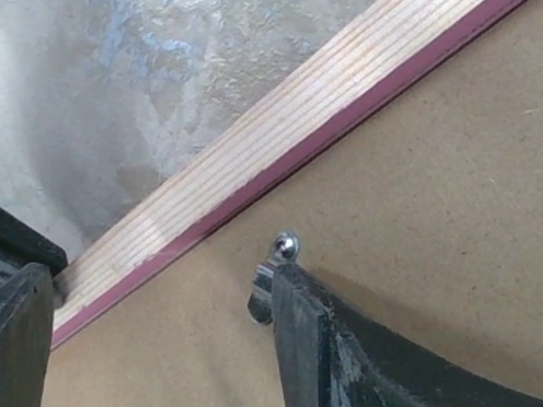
point (177, 143) vs point (382, 241) nearer = point (382, 241)
camera-to-point (531, 142) distance (centimeters) = 13
point (74, 92)/point (525, 404) closer to camera = point (525, 404)
camera depth of point (540, 15) (centimeters) = 13
point (211, 282) camera depth (centimeters) = 17
